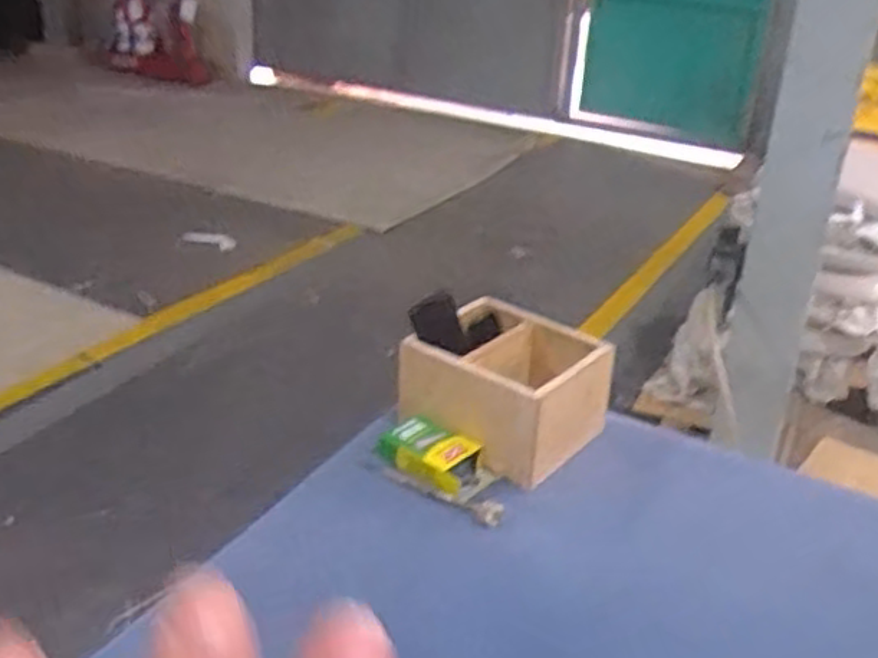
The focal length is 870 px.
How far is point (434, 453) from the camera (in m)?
1.09
